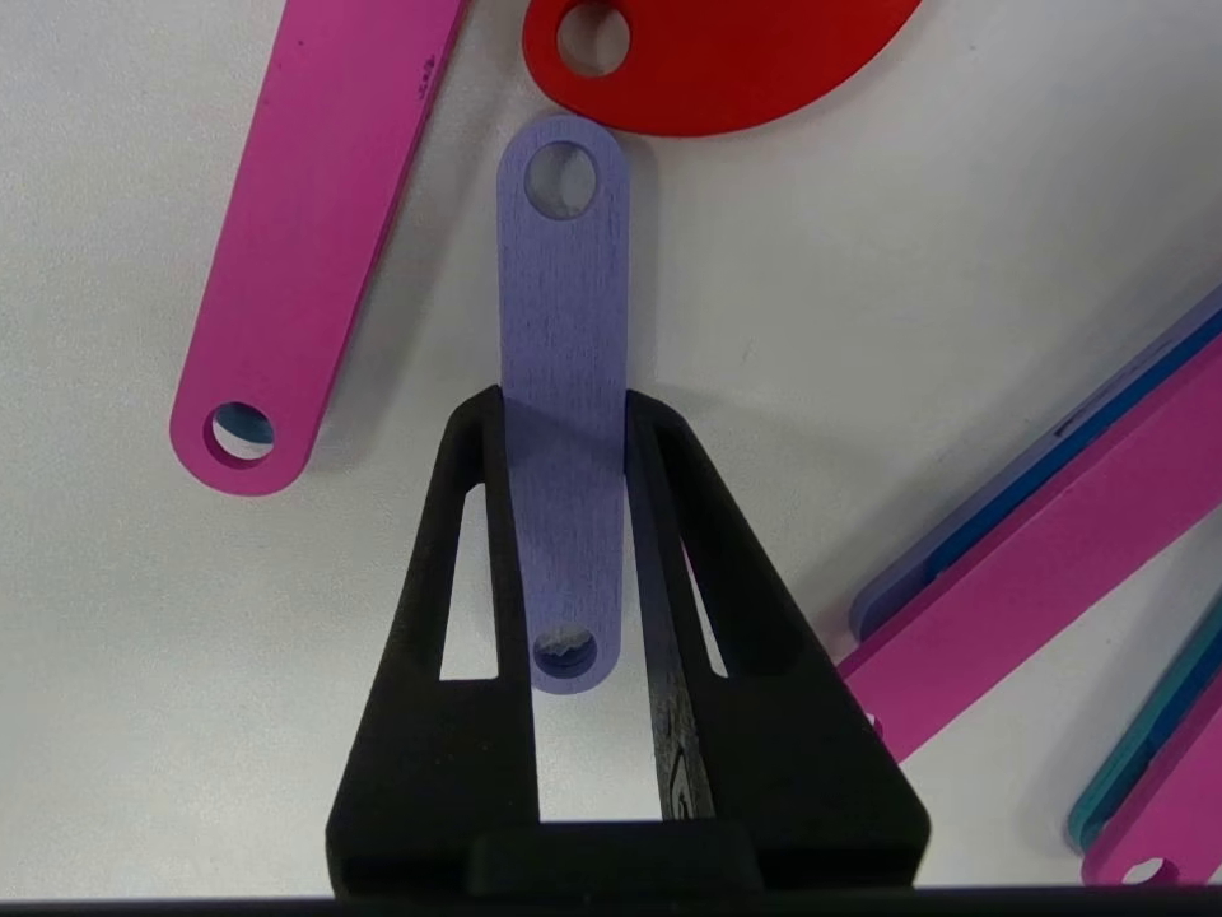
- What's your best estimate of how long the purple bar at <561, 382> is?
- Approximately 8.5 cm
- Can I get the width of the purple bar at <561, 382>?
- Approximately 1.7 cm
